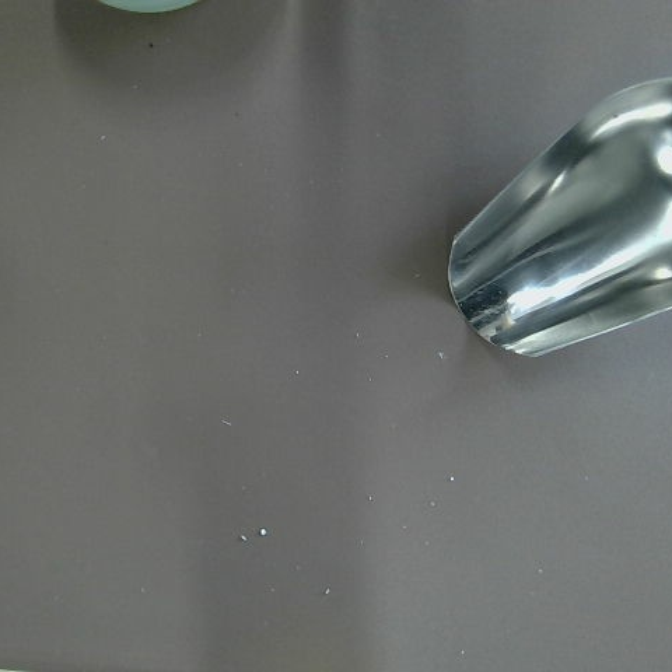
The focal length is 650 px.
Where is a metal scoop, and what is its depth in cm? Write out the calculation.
Pixel: (602, 216)
Opposite edges: (569, 130), (640, 320)
Size in the image = √((640 - 569)² + (320 - 130)²) = 203 px
Real size ≈ 9.3 cm
Depth = focal length · real size / size in the image = 650 · 9.3 / 203 = 29.8 cm
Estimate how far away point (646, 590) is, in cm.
31.3
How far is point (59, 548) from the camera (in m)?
0.358
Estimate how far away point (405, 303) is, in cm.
33.6
